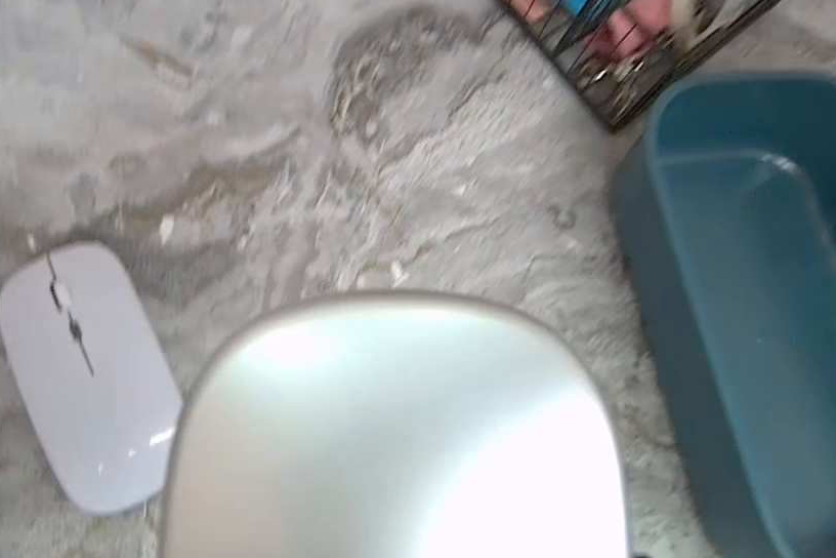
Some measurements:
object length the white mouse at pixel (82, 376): 11 cm
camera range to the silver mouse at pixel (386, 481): 7 cm
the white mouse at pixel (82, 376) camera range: 29 cm
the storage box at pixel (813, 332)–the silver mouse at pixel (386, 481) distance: 40 cm
